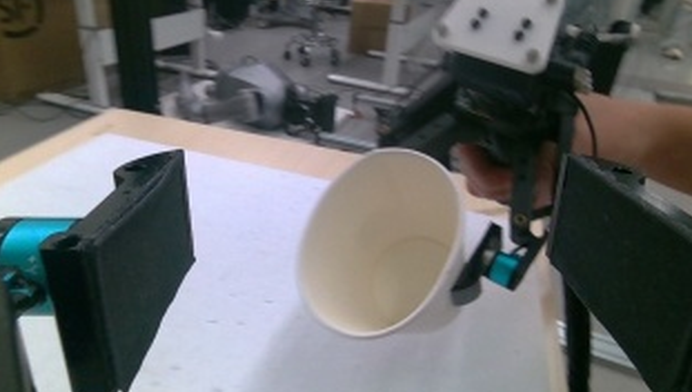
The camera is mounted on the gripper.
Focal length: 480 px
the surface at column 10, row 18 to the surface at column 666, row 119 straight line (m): 2.55
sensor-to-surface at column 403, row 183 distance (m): 0.26
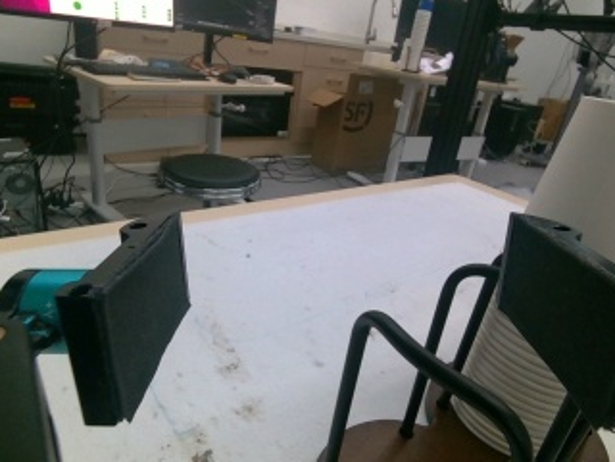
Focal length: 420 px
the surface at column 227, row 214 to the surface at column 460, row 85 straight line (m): 1.25
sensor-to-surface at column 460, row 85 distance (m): 1.48
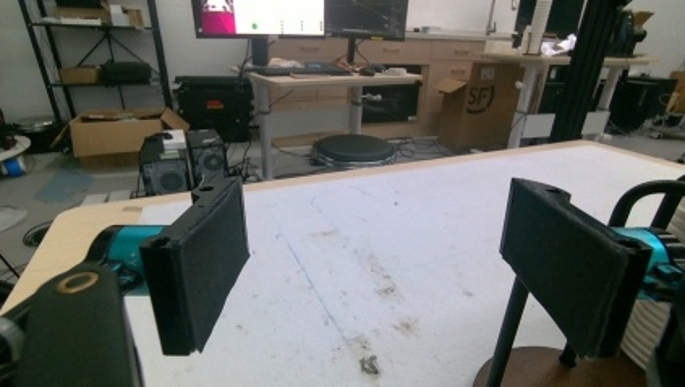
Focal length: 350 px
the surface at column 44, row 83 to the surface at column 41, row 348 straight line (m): 3.41
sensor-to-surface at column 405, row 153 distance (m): 2.67
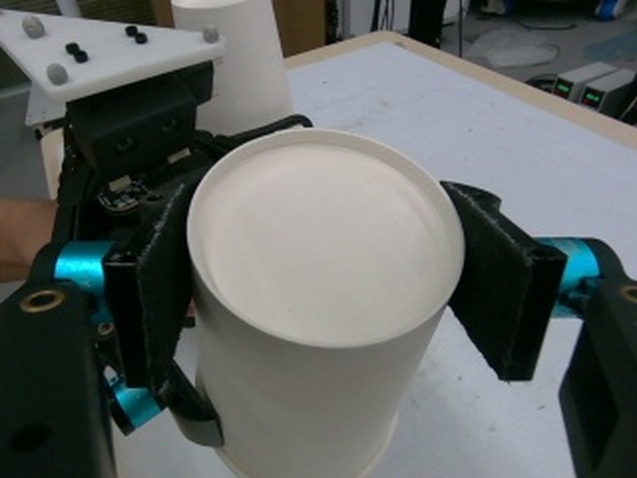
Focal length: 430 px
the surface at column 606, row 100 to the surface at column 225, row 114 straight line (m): 1.73
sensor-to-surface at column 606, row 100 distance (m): 1.57
